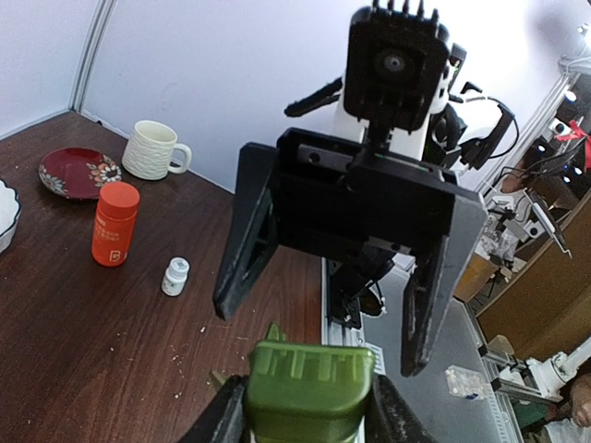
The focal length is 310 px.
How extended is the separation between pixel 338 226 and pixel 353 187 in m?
0.030

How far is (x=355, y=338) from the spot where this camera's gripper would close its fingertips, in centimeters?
45.7

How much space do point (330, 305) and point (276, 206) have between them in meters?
0.414

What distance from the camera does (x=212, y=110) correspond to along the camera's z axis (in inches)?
25.38

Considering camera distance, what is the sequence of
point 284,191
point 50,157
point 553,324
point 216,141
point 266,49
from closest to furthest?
1. point 284,191
2. point 50,157
3. point 266,49
4. point 216,141
5. point 553,324

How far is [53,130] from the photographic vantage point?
49.0cm

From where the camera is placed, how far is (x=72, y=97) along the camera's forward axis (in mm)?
592

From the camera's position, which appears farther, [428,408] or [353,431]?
[428,408]

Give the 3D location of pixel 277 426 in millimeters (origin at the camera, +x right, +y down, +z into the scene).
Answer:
(-8, 58, 79)

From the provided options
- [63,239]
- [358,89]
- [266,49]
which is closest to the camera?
[358,89]

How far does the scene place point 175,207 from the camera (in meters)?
0.538

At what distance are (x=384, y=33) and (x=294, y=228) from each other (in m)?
0.116

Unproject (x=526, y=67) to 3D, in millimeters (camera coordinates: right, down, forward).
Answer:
(525, -384, 535)

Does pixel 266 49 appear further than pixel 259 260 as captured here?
Yes

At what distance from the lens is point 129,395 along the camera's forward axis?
0.262 metres

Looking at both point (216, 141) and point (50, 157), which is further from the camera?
point (216, 141)

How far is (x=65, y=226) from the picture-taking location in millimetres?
363

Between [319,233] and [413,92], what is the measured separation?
9.4cm

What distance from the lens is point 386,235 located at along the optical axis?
170mm

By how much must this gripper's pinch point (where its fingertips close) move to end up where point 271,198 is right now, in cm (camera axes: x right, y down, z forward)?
(-1.6, -6.8, 5.4)

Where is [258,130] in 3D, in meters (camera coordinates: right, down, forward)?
(-0.102, -0.223, 0.665)

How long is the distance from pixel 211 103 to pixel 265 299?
44.5 cm

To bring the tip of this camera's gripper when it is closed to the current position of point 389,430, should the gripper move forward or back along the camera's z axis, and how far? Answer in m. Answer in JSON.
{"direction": "back", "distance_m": 0.030}

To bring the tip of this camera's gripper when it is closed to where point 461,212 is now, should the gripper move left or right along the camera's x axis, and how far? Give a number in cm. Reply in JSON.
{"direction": "right", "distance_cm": 7.0}

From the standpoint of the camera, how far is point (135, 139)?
1.653 ft

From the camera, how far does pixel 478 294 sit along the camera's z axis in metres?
3.152

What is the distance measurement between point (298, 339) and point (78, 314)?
312 millimetres
